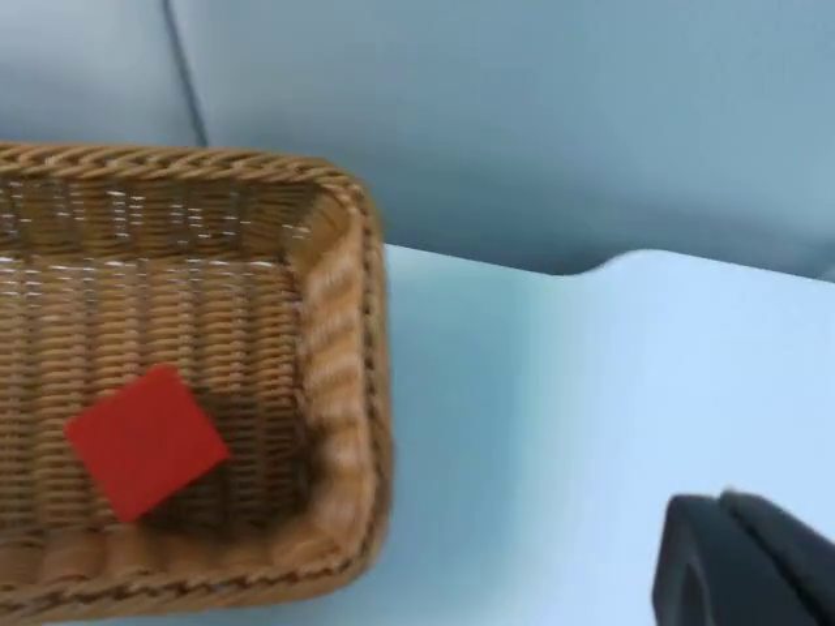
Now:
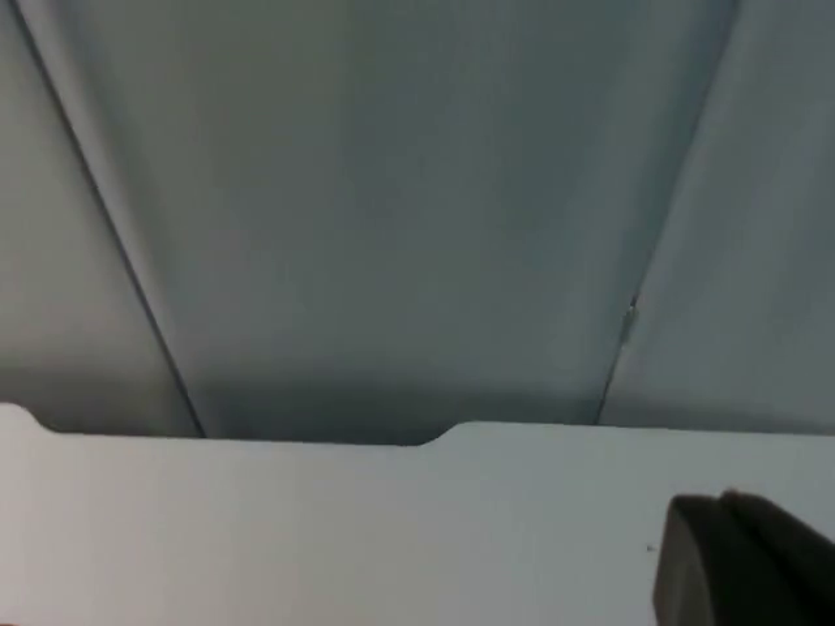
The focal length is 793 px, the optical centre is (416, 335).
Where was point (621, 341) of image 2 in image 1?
out of view
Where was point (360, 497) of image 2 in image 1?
[462, 349]
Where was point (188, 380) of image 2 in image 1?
[201, 121]
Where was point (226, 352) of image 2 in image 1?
[271, 85]
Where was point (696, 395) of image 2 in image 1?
out of view
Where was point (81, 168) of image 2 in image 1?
out of view
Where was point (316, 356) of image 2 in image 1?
[420, 115]
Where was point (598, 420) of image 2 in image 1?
[819, 274]
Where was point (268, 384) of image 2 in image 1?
[328, 147]
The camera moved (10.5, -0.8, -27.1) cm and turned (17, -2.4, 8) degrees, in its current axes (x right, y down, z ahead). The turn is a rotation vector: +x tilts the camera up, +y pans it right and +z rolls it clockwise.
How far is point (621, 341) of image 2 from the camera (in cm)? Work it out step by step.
Match in image 1: out of view, so can't triangulate
Depth by eye ≈ 67.2 cm
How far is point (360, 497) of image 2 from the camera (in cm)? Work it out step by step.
Match in image 1: (462, 349)
Lens distortion: small
Without the rotation = (462, 349) rotated by (-17, 2.4, -8) degrees = (517, 583)
Shift in x = 517 - 360 = 157 px
Pixels from centre = 517 - 416 = 101 px
Depth = (focal length * move right - pixels from centre * move ahead) / shift = (793 * 10.5 - 101 * (-27.1)) / 157 = (8326.5 - (-2737.1)) / 157 = 11063.6 / 157 = 70.5 cm
